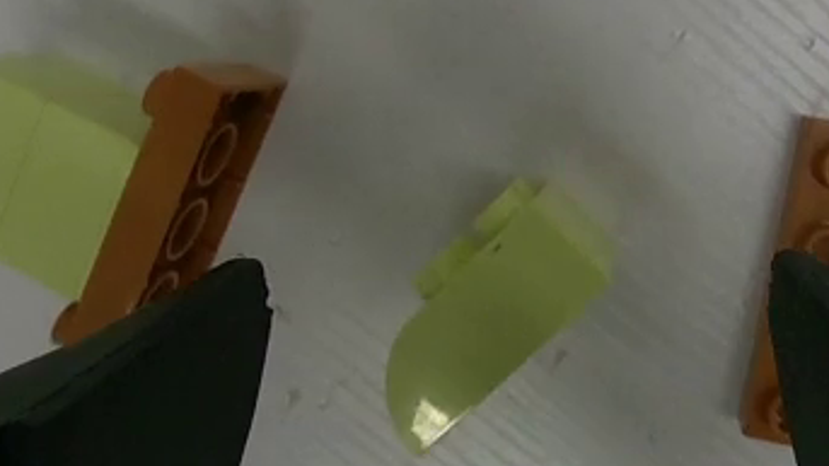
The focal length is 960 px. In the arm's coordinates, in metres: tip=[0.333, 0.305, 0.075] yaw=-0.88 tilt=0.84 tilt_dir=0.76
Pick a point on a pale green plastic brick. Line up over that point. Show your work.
Pale green plastic brick: at (511, 283)
Going straight down, the gripper lands at: (526, 262)
Offset right in the picture ~ -0.002 m
Offset up in the picture ~ -0.004 m
Picture right, in the arm's axes = (cos(yaw), sin(yaw)) = (cos(-0.88), sin(-0.88)) = (0.637, -0.771)
Picture up, in the arm's axes = (-sin(yaw), cos(yaw)) = (0.771, 0.637)
Move = offset right * picture right + offset up * picture up = -0.002 * (0.637, -0.771) + (-0.004) * (0.771, 0.637) = (-0.004, -0.001) m
Target = tip + move = (0.333, 0.305) + (-0.004, -0.001) = (0.329, 0.304) m
Distance to move = sqrt((-0.004)**2 + (-0.001)**2) = 0.004 m
Lined up before the move (within 0.02 m)? 0.004 < 0.02, so yes
